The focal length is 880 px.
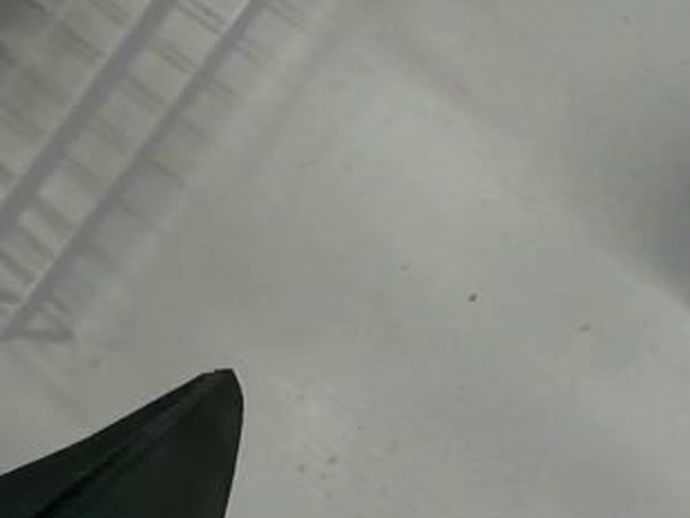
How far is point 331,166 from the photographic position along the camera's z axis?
442 millimetres

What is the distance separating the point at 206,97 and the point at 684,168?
0.243 m

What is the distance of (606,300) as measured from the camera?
15.41 inches

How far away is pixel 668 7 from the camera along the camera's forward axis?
0.403 m

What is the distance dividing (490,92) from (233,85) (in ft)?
0.439

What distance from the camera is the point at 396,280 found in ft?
1.389

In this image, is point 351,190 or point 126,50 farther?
point 351,190

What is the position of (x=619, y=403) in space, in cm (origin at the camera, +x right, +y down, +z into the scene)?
(12.3, 6.5, 38.3)

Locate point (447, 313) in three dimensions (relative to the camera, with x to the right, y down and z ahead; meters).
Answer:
(0.049, 0.026, 0.413)

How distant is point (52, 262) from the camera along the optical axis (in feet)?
1.368

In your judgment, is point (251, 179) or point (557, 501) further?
point (251, 179)

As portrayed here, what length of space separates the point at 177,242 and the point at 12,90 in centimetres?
13.2

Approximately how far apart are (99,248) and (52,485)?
0.389m

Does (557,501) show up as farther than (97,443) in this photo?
Yes

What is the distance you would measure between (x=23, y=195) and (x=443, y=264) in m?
0.181

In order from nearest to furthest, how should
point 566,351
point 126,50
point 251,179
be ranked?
point 126,50, point 566,351, point 251,179

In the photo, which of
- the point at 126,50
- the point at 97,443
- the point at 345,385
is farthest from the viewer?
the point at 345,385

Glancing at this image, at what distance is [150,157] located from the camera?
0.473 m

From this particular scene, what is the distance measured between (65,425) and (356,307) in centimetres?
16.0

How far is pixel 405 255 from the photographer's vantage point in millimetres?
424

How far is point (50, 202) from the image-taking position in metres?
0.485

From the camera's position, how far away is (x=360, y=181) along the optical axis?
43.6cm

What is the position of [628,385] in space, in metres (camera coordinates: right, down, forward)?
(0.127, 0.057, 0.383)
